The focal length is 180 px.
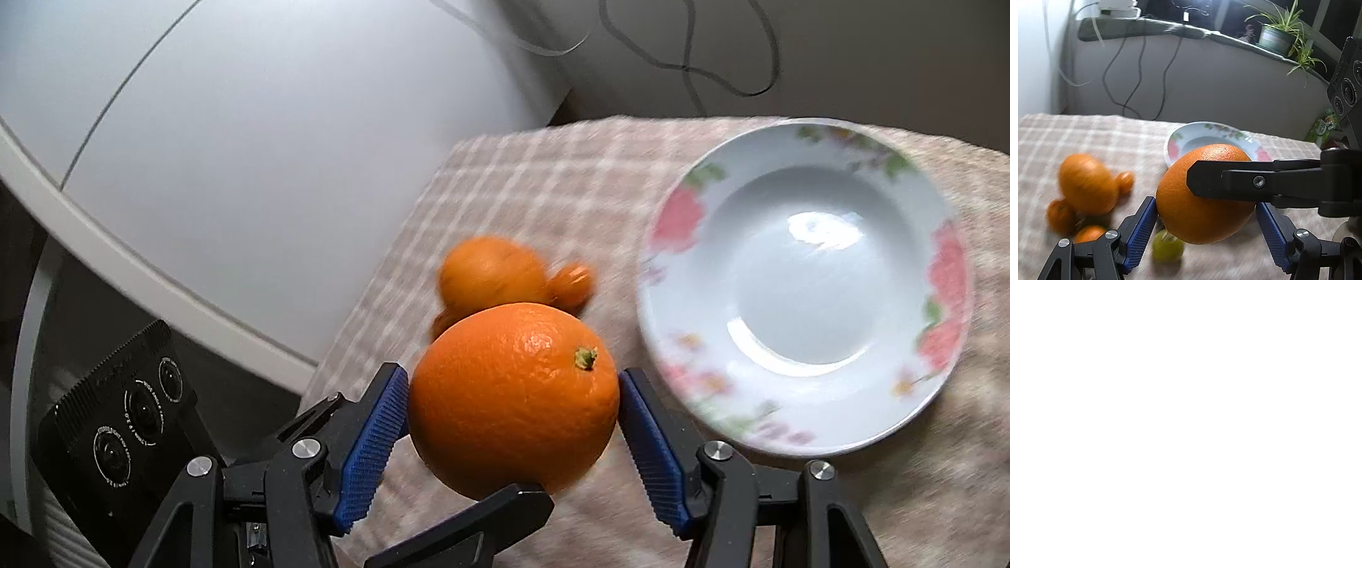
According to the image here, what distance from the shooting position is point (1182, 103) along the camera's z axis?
0.646 m

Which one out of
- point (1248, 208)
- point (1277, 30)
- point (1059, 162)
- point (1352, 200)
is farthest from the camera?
point (1277, 30)

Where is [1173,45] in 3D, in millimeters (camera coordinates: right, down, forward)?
(-57, -295, 501)

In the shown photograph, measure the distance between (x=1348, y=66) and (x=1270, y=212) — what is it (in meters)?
0.114

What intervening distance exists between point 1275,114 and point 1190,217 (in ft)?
2.513

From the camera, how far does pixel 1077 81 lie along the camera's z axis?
0.512 m

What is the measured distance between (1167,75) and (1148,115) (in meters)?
0.168

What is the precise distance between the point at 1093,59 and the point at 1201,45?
0.358 metres

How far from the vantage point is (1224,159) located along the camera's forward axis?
106 mm

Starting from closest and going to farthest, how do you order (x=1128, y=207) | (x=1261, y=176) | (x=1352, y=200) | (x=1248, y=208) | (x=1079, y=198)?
(x=1352, y=200)
(x=1261, y=176)
(x=1248, y=208)
(x=1079, y=198)
(x=1128, y=207)

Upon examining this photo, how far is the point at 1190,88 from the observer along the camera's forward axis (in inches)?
23.99

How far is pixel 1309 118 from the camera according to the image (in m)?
0.779

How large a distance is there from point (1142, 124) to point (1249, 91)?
475 mm

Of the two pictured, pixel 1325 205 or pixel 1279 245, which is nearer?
pixel 1325 205

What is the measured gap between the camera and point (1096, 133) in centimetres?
28.3

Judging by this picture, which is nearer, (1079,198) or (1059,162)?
(1079,198)

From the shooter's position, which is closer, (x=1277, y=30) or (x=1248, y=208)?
(x=1248, y=208)

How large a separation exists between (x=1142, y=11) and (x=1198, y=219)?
1.403 m

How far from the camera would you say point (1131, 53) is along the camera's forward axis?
1.594ft

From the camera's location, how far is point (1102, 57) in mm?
478

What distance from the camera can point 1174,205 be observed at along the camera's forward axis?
9.6cm

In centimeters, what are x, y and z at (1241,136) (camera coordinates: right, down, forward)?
(9.6, -0.6, 31.9)

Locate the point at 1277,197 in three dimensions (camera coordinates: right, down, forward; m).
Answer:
(0.033, 0.022, 0.059)
